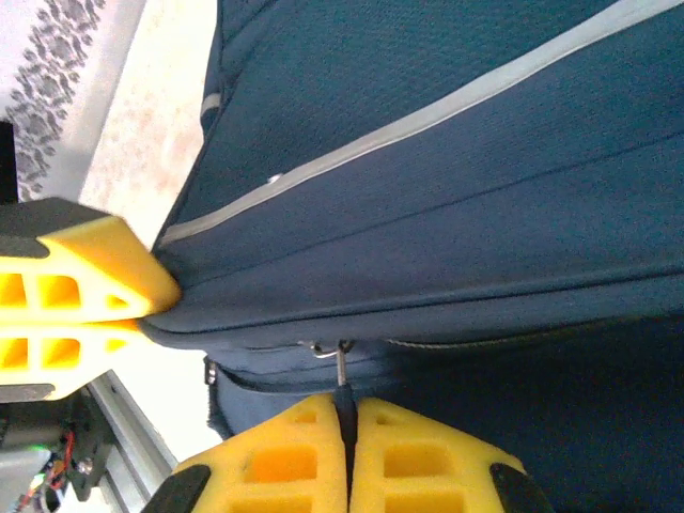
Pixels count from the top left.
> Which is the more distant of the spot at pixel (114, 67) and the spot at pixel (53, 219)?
the spot at pixel (114, 67)
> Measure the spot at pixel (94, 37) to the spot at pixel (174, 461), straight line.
approx. 0.644 meters
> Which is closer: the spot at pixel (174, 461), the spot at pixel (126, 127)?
the spot at pixel (174, 461)
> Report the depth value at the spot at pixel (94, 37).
approx. 0.642 meters
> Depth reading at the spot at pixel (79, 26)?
approx. 0.626 meters
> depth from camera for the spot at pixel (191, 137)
approx. 0.415 meters
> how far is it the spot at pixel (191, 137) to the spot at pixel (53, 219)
approx. 0.314 meters
